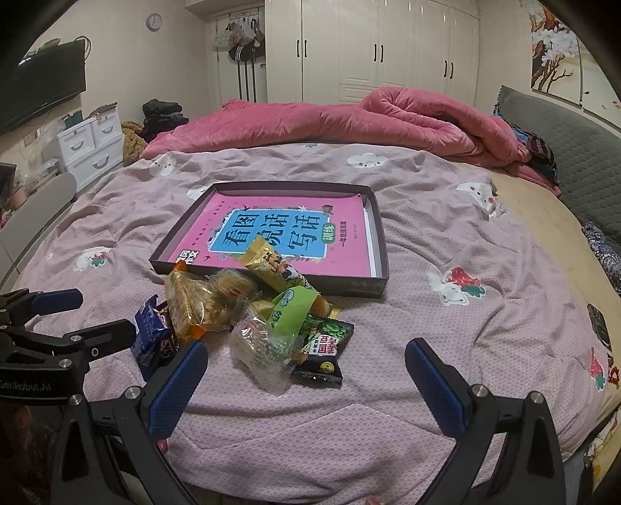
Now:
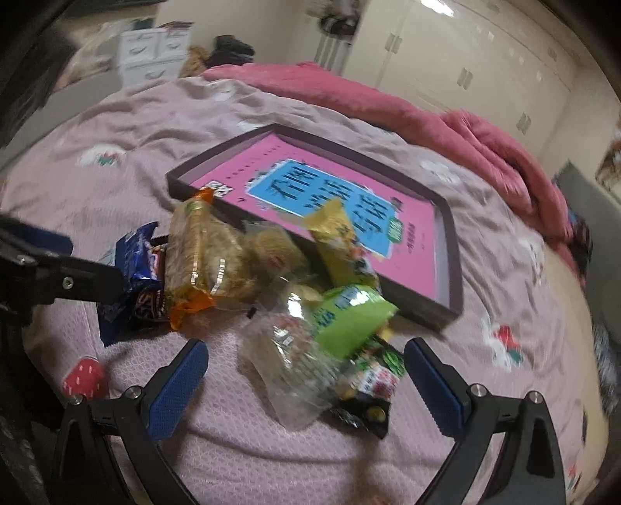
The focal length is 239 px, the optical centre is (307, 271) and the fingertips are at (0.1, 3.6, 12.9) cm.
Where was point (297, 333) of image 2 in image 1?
[254, 329]
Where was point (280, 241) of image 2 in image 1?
[232, 279]
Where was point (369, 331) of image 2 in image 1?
[305, 314]
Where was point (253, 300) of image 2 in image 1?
[229, 321]
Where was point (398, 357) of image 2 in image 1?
[339, 326]
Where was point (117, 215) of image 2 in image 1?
[126, 299]
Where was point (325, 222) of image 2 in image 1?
[255, 256]
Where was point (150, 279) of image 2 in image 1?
[164, 328]
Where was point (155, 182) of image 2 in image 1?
[143, 266]
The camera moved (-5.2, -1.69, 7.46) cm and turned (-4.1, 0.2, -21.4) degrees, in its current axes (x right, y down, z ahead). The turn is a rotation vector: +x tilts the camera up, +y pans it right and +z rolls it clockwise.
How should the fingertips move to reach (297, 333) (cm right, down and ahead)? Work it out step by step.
In image 1: (254, 329)
Lens distortion: too large to triangulate
Depth: about 12.0 cm
Right of the camera = (x - centre x) * depth / focal length = (297 - 307) * 12.0 / 239 = -0.5 cm
Down from the camera = (y - centre y) * depth / focal length = (333 - 271) * 12.0 / 239 = 3.1 cm
From the fingertips = (right, down, depth) - fingertips = (-0.5, 3.1, 12.0) - (0.1, 3.6, 12.9) = (-0.6, -0.5, -0.9) cm
Would closing now pinch that exact spot? yes
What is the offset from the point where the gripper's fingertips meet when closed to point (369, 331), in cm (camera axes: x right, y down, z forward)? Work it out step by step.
In image 1: (305, 314)
Lens distortion: small
Corrected for the turn = (305, 314) rotated by (4.1, -0.2, 21.4) degrees = (292, 293)
Disparity in x = 292 - 369 = -77 px
Pixels from centre = 292 - 307 = -15 px
Depth = (focal length * move right - pixels from centre * move ahead) / disparity = (239 * (-5.2) - (-15) * 7.46) / (-77) = (-1242.8 - (-111.9)) / (-77) = -1130.9 / (-77) = 14.7 cm
Right of the camera: about 4.0 cm
Down from the camera: about 3.8 cm
From the fingertips = (right, down, depth) - fingertips = (4.0, 3.8, 14.7) - (0.1, 3.6, 12.9) = (3.9, 0.2, 1.8) cm
Would closing now pinch that exact spot? no
